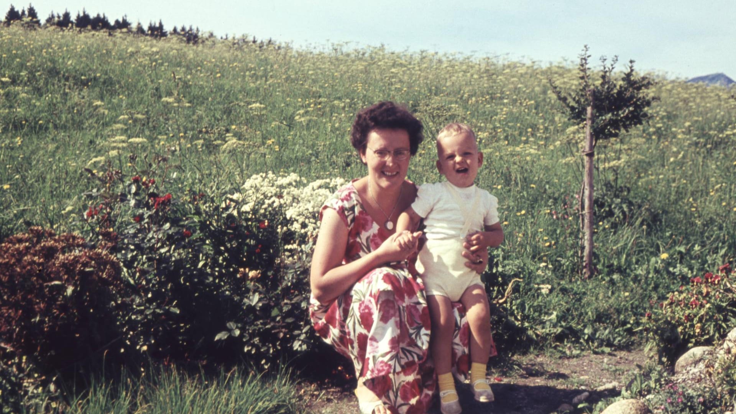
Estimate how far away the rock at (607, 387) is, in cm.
340.6
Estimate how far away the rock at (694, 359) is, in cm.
334.6
